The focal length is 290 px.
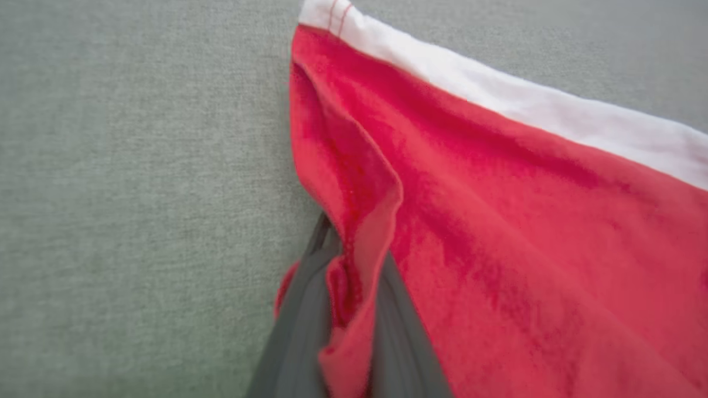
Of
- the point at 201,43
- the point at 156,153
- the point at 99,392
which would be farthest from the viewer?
the point at 201,43

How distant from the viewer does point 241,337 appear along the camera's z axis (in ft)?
0.316

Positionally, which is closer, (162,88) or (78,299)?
(78,299)

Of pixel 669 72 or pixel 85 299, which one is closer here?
pixel 85 299

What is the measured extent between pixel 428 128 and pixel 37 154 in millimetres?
155

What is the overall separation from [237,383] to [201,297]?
3.0 cm

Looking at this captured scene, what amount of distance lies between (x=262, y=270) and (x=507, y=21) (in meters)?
0.224

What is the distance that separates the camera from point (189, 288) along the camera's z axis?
0.098m

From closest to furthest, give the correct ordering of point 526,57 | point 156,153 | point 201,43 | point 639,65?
1. point 156,153
2. point 201,43
3. point 526,57
4. point 639,65

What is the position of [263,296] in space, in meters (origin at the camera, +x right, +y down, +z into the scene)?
(-0.032, 0.034, 0.102)

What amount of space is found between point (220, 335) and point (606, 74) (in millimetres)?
278

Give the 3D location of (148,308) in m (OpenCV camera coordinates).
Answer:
(-0.068, 0.036, 0.094)

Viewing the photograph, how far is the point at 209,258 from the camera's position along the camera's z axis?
4.03 inches

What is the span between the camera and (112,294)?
0.093 meters

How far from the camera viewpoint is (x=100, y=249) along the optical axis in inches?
3.79

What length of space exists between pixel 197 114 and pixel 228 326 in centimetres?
8.6

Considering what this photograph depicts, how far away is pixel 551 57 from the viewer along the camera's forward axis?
0.187 m

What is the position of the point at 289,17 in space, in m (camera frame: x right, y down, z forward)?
(-0.035, -0.098, 0.151)

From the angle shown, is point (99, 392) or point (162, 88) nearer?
point (99, 392)

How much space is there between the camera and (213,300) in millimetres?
98

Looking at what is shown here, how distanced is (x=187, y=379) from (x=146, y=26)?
0.508 ft

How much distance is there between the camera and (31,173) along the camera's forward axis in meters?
0.099

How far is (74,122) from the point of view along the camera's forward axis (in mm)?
109
